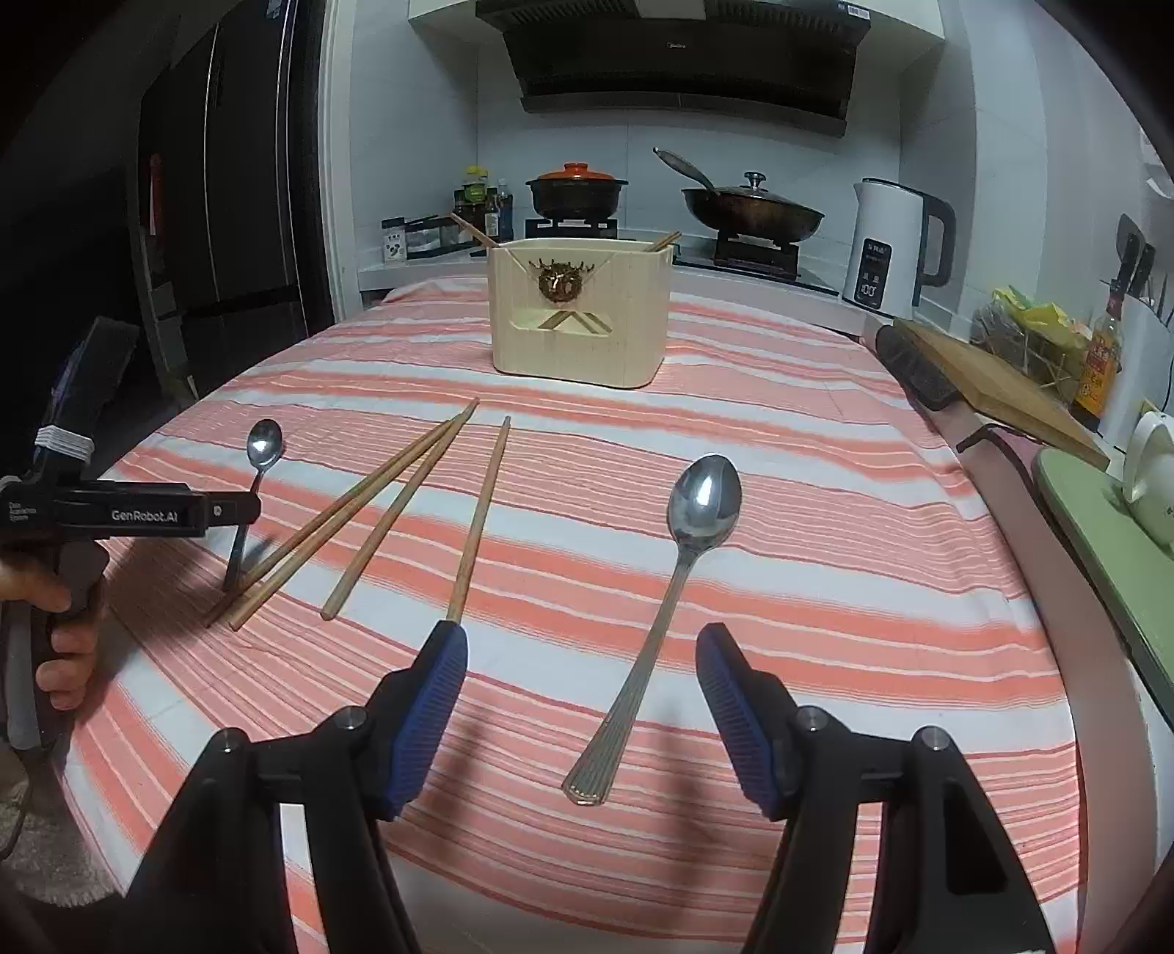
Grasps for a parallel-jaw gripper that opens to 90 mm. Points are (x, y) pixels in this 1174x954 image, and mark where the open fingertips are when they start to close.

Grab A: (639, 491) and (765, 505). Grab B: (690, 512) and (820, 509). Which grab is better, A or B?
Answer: A

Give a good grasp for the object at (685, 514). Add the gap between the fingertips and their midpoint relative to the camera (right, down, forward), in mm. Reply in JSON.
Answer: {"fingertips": [[651, 505], [754, 506]], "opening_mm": 62, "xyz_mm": [71, -1, 249]}

